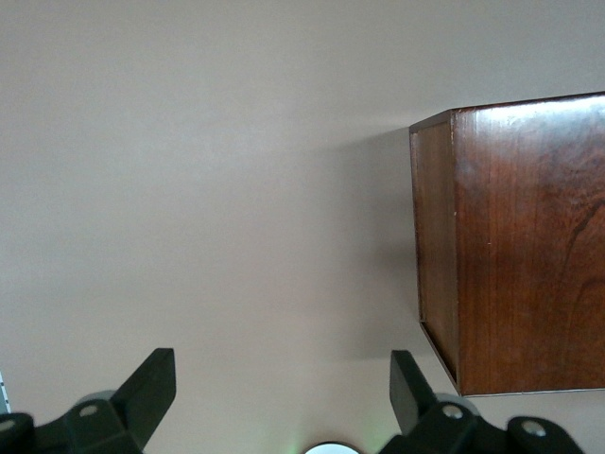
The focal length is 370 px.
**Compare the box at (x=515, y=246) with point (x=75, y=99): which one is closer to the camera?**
the box at (x=515, y=246)

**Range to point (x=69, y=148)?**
approx. 640 mm

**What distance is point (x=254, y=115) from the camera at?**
approx. 610 mm

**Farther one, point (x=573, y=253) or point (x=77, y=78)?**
point (x=77, y=78)

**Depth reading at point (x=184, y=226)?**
approx. 653 mm

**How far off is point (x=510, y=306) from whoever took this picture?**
approx. 424 mm

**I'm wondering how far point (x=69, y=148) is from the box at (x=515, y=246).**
approx. 711 mm

